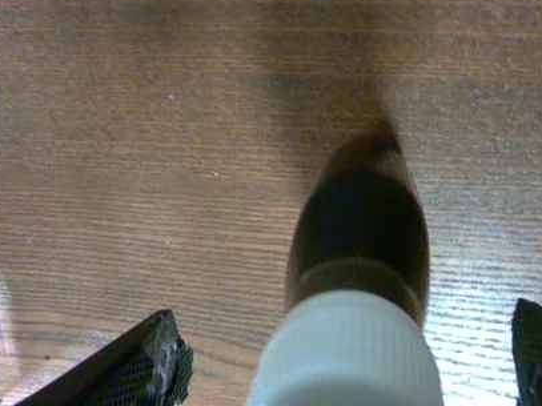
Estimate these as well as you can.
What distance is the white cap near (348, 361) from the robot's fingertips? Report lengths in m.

About 0.037 m.

